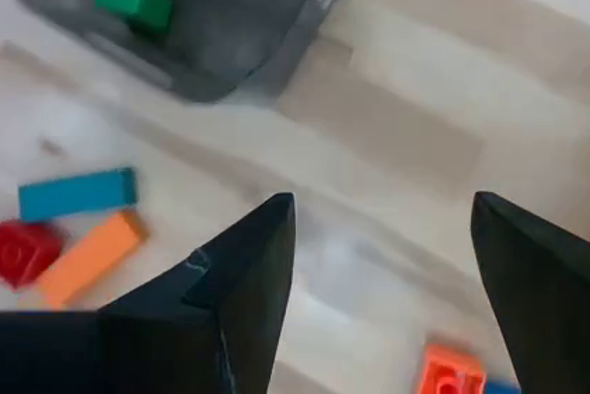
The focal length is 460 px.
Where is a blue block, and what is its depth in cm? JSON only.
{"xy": [98, 191], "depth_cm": 28.3}
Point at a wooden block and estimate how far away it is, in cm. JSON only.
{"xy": [111, 240], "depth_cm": 27.9}
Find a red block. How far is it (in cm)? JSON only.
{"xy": [21, 253], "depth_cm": 27.8}
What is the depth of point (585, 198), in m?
0.26
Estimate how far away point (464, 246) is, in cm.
26.9
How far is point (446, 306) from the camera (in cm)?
26.8
